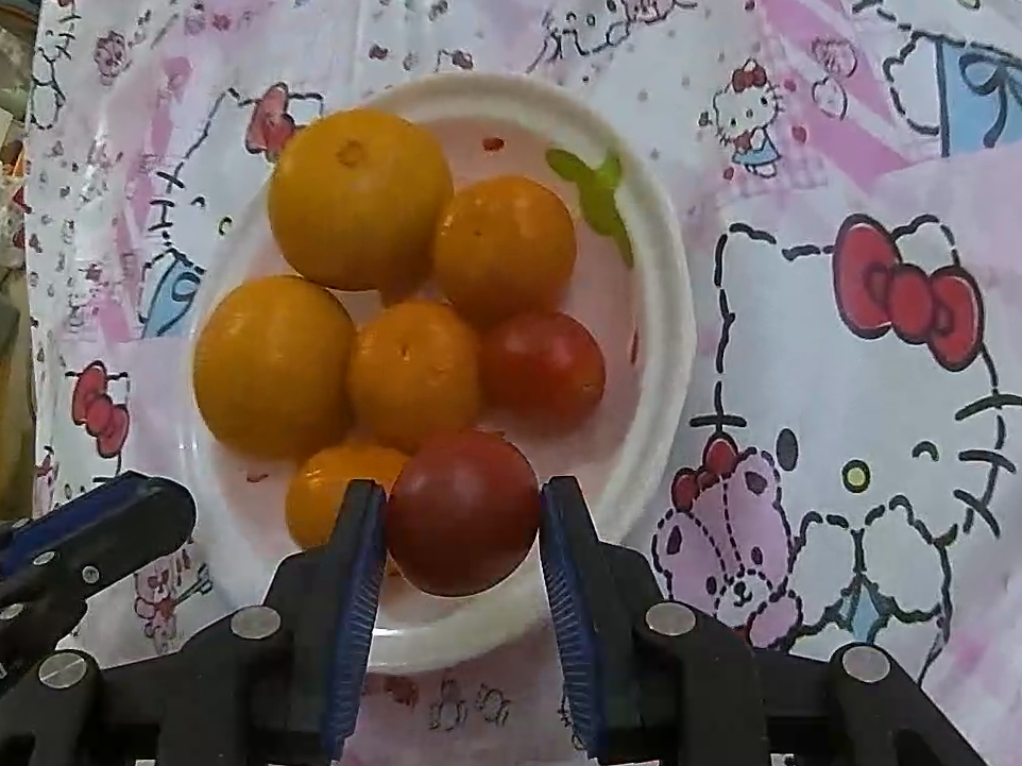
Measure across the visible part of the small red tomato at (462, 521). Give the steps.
Real span ≈ 3.2 cm
Edge pixels: (462, 430), (462, 595)
Span in the image = 595 − 430 = 165 px
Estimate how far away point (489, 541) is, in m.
0.114
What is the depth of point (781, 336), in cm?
15.1
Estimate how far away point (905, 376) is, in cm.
13.3
